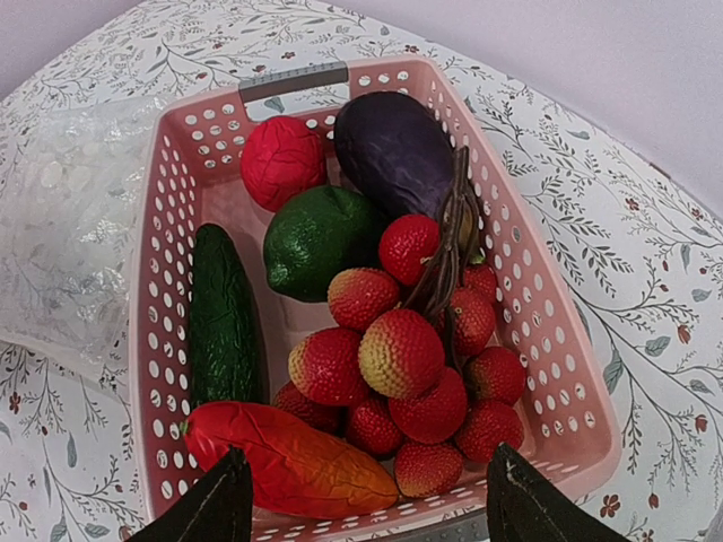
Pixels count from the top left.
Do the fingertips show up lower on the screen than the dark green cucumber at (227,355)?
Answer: yes
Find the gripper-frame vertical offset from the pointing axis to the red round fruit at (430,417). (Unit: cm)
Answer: down 4.5 cm
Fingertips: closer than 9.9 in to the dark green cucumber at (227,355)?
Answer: yes
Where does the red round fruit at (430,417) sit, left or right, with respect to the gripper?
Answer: right
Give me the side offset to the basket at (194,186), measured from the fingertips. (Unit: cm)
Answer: left 13.5 cm
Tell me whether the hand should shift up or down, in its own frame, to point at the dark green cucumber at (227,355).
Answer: down
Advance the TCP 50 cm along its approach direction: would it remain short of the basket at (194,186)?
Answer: no
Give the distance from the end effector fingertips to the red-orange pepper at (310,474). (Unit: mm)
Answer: 69 mm
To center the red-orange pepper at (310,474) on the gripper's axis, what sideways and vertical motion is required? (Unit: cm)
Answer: left 2.4 cm, down 5.5 cm
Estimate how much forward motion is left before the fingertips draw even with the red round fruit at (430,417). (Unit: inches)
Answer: 2.3 in
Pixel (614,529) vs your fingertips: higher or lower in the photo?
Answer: lower
